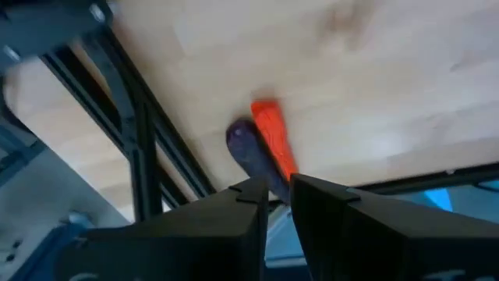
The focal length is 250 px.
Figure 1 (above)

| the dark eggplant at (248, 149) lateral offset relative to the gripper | 14 millimetres to the left |
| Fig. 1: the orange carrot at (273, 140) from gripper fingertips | 176 millimetres |
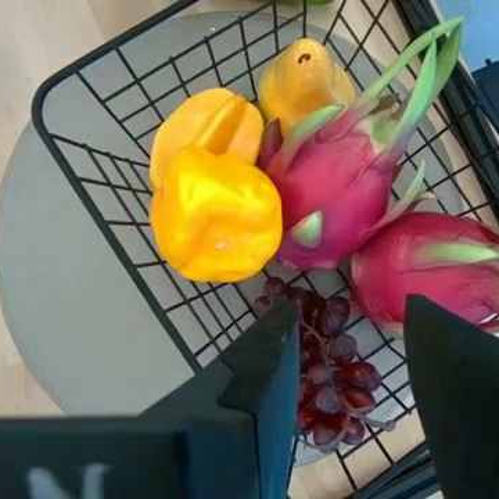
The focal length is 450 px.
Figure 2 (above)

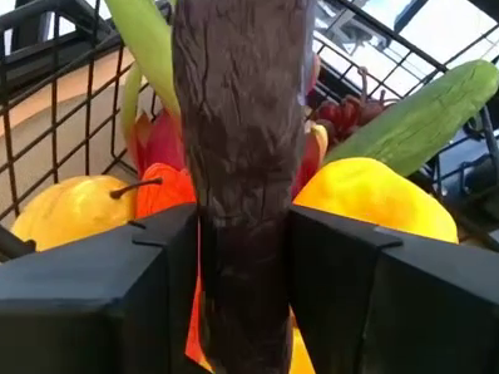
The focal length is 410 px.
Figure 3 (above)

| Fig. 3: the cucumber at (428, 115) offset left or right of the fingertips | 134 millimetres to the right |
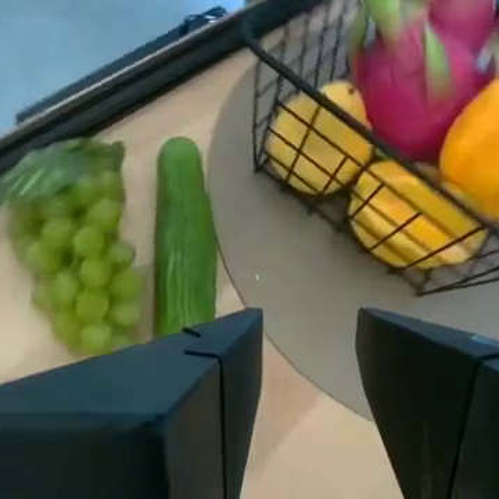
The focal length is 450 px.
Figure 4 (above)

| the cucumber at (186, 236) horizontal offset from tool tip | 63 millimetres to the left |
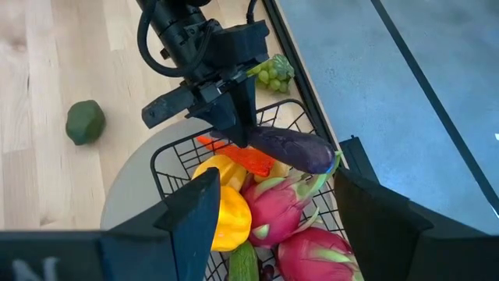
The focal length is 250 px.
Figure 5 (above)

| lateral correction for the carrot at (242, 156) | left |
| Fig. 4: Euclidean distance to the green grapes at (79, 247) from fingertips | 179 millimetres |
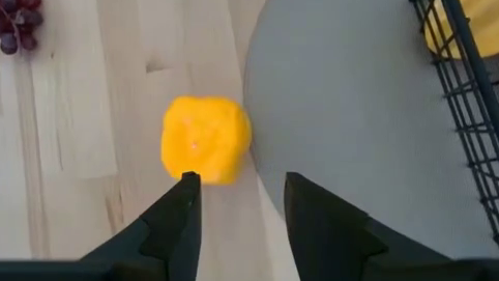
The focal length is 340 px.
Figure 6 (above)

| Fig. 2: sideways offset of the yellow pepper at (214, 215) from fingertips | 57 millimetres to the left |
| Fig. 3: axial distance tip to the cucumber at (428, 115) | 152 millimetres |
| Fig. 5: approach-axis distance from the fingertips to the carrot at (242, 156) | 239 millimetres |
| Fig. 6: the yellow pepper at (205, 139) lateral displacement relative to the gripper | 11 millimetres to the left |
